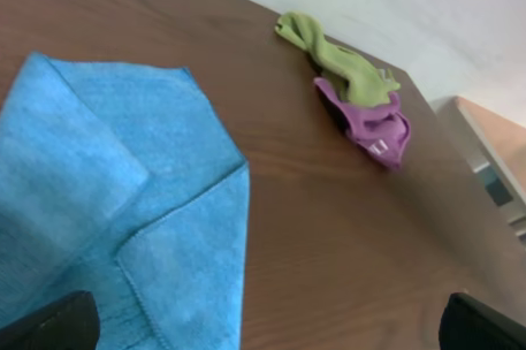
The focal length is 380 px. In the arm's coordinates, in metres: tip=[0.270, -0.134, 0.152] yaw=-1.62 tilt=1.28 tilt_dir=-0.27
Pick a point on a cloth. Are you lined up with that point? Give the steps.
Cloth: at (104, 212)
Spot straight below the gripper: below the picture
Offset right in the picture ≈ -0.023 m
Offset up in the picture ≈ 0.120 m
Picture right, in the arm's axes = (cos(yaw), sin(yaw)) = (cos(-1.62), sin(-1.62)) = (-0.049, -0.999)
Picture up, in the arm's axes = (-sin(yaw), cos(yaw)) = (0.999, -0.049)
Move = offset right · picture right + offset up · picture up = -0.023 · (-0.049, -0.999) + 0.120 · (0.999, -0.049) = (0.121, 0.017) m
Goal = tip + move = (0.270, -0.134) + (0.121, 0.017) = (0.391, -0.117) m
Length of the move = √(0.121² + 0.017²) = 0.122 m
Lined up (within 0.02 m)? 0.122 ≥ 0.02, so no
